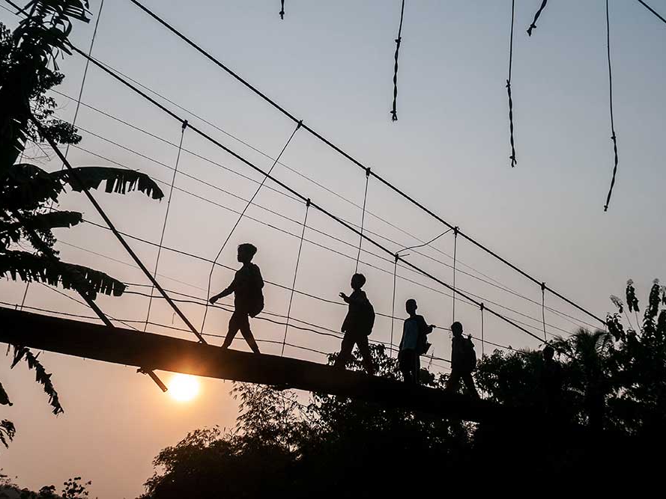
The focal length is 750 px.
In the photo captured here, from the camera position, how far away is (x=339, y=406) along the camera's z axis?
725 inches

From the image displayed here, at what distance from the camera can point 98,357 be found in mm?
6144

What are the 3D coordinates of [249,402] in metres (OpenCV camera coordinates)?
(-2.39, 4.42, 21.61)

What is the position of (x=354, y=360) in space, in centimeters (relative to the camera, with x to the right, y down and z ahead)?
(53, 275, 1857)

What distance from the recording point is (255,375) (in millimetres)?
6929

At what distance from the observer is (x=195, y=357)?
650 centimetres

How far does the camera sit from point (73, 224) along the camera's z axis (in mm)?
8775

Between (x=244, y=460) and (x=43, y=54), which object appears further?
(x=244, y=460)

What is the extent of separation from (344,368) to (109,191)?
3.39 metres

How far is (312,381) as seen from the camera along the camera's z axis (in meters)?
7.25

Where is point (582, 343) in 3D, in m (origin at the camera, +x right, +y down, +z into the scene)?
(6.81, 2.56, 20.62)

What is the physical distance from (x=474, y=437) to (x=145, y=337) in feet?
40.1

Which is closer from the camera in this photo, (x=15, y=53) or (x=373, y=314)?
(x=15, y=53)

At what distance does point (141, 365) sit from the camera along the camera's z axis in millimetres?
6273

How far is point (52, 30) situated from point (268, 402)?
55.0 feet

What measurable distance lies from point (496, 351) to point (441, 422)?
14.7ft

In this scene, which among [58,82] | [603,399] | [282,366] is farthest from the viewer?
[58,82]

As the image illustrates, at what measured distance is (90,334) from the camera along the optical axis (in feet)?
19.6

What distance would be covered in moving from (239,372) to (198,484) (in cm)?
1536

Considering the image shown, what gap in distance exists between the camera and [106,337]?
6009 millimetres

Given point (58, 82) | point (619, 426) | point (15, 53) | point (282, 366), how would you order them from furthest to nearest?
point (619, 426)
point (58, 82)
point (282, 366)
point (15, 53)

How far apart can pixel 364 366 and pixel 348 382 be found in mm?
619
